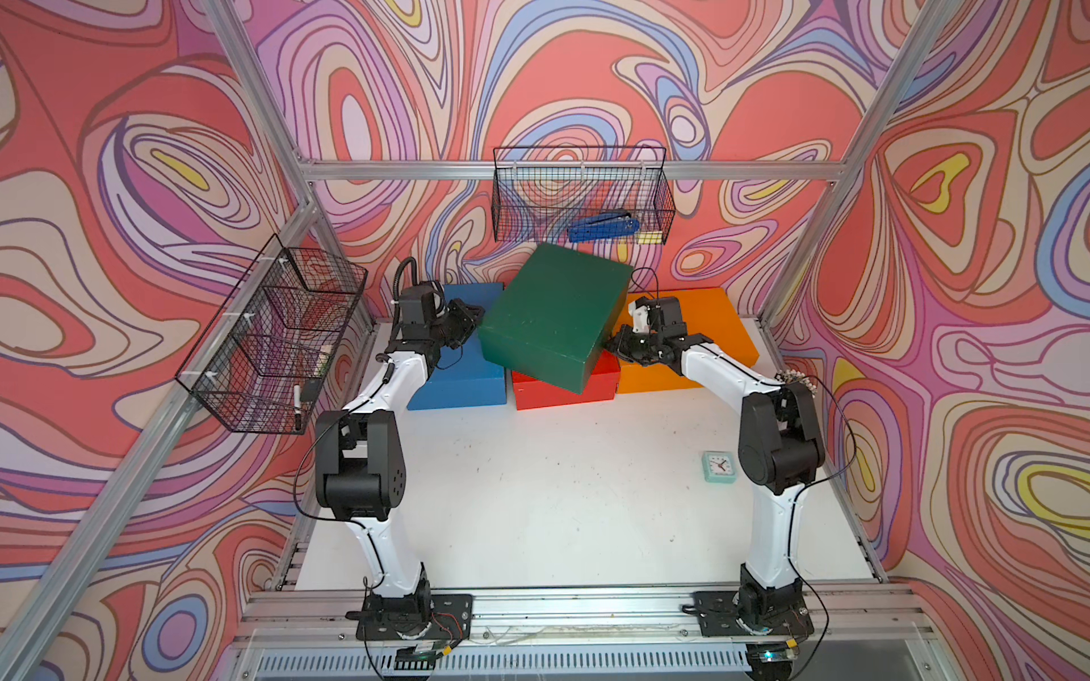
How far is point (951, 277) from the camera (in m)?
0.691
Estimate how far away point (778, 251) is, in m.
1.100
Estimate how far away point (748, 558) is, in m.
0.667
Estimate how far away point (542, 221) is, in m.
1.026
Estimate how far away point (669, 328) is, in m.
0.790
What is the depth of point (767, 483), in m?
0.558
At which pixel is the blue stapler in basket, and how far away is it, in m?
(606, 225), 0.831 m
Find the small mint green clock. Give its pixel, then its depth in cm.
(719, 470), 91.1 cm
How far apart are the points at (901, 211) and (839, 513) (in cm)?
61.2
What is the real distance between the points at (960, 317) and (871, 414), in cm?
25.2
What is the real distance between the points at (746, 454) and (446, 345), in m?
0.559
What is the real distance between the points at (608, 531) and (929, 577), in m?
0.566
